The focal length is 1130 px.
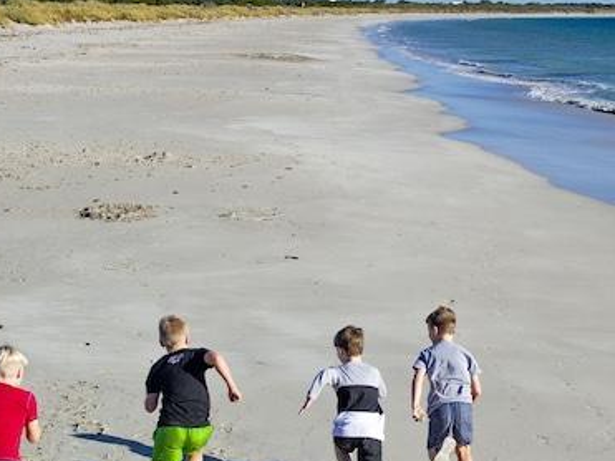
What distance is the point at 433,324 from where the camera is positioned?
7362mm

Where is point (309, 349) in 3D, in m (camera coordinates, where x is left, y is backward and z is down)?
(-0.03, -9.83, 1.03)

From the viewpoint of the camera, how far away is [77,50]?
158 ft

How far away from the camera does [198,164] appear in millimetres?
19138

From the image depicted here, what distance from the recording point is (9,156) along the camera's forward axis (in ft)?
64.2

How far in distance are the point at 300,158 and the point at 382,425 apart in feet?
45.0

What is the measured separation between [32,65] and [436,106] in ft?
47.4

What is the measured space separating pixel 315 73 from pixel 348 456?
3635 centimetres

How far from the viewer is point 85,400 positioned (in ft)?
28.7

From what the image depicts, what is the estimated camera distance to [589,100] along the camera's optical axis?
38598 mm

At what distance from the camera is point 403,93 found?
36244 mm

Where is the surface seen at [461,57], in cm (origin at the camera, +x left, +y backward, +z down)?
(-902, -6559, -1009)

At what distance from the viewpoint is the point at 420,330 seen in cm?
1042

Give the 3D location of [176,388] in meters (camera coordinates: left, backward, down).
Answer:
(0.76, -6.84, 0.94)

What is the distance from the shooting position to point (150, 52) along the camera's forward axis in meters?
50.2

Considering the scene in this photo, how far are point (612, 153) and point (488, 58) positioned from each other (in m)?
42.2
